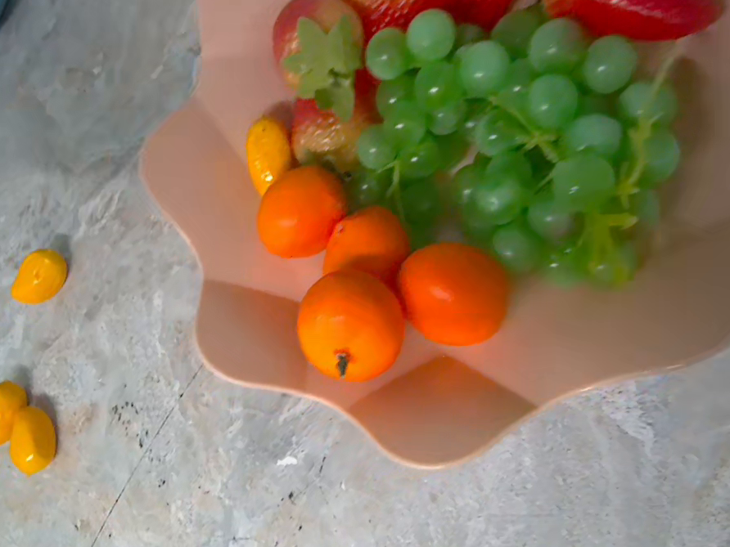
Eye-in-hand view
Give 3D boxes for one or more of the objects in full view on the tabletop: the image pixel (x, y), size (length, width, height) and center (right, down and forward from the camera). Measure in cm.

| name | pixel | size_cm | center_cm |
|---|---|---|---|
| yellow mango | [33, 446] | [3.5, 2.0, 2.0] | [-20.1, 9.7, 31.6] |

